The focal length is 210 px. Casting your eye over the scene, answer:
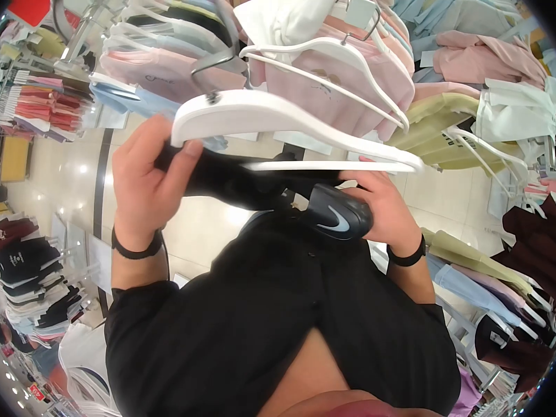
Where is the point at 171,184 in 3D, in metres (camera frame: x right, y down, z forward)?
(-0.092, -0.021, 0.168)

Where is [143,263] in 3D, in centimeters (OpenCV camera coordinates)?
(-18.7, 7.8, 25.1)

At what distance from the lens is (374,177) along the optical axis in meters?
0.290

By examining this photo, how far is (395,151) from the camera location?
0.168 metres

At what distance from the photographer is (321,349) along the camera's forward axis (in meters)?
0.166

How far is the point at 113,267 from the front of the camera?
251 mm

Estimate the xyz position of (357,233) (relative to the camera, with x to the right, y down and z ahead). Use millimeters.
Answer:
(109, 34, 276)

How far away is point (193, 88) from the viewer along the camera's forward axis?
52.3 cm

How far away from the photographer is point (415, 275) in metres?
0.307

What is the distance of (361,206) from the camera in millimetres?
274

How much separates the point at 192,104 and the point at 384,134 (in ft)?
2.069

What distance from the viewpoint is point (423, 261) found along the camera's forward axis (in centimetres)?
31.8

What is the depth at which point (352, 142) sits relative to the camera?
0.144 m

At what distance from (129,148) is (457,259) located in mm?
744
